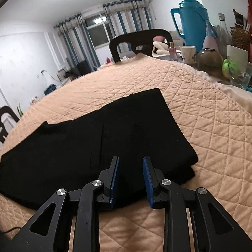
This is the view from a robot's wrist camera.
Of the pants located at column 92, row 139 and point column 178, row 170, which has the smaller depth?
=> point column 178, row 170
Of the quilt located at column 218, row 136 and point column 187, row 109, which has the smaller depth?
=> the quilt located at column 218, row 136
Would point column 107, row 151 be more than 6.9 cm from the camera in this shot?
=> yes
